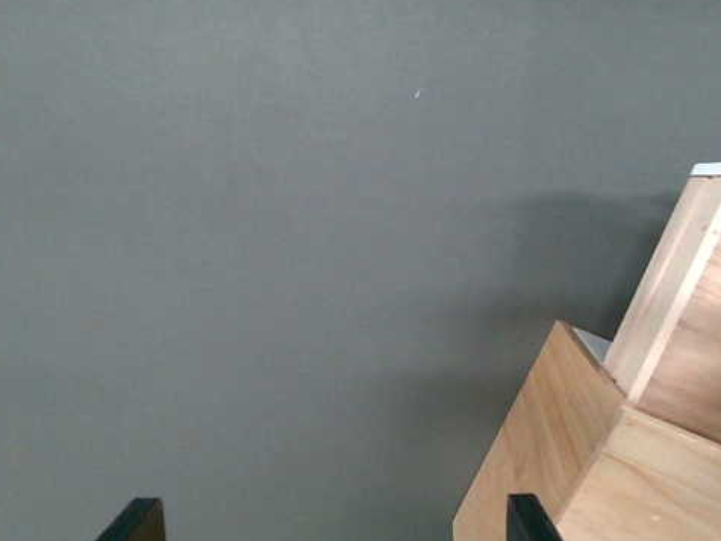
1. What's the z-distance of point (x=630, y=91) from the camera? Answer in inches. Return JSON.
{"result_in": 20.6}
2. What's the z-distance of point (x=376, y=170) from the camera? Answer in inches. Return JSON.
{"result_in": 22.2}
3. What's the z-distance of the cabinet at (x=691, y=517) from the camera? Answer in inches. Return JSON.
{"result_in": 14.7}
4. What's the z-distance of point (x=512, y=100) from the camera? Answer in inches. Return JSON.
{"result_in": 21.1}
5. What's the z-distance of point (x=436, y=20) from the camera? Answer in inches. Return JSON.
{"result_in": 20.8}
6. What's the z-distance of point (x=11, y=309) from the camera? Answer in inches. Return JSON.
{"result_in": 25.3}
